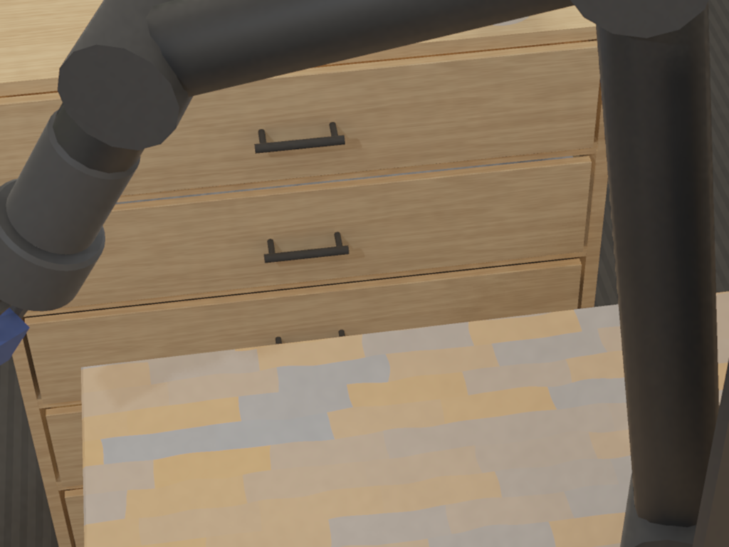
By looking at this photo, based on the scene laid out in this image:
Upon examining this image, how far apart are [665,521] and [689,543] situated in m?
0.020

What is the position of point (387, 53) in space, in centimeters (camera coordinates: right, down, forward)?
(2.6, -24.3, 176.0)

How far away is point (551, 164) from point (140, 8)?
3.391 feet

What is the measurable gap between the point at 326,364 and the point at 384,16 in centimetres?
54.8

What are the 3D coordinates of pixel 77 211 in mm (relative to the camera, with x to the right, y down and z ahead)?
(-178, -38, 987)

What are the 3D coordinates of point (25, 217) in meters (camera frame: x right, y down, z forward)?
(-0.213, -0.035, 1.000)

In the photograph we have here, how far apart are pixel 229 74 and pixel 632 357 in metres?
0.291

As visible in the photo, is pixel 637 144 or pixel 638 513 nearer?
pixel 637 144

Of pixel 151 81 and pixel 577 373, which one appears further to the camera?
pixel 577 373

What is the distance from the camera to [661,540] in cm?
102.5

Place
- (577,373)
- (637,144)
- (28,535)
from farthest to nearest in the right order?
1. (28,535)
2. (577,373)
3. (637,144)

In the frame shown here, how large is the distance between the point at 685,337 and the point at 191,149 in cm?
97.2

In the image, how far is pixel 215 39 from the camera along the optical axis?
879mm

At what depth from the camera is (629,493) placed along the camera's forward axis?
3.578 ft

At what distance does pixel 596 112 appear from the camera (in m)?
1.874

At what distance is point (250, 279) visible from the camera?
1.944m

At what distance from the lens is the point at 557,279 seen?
2.015 meters

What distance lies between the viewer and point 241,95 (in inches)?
69.17

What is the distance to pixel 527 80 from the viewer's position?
5.895ft

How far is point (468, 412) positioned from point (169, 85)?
49.1 centimetres

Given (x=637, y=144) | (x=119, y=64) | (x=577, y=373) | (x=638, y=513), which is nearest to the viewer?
(x=637, y=144)

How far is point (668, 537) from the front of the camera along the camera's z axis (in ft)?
3.359
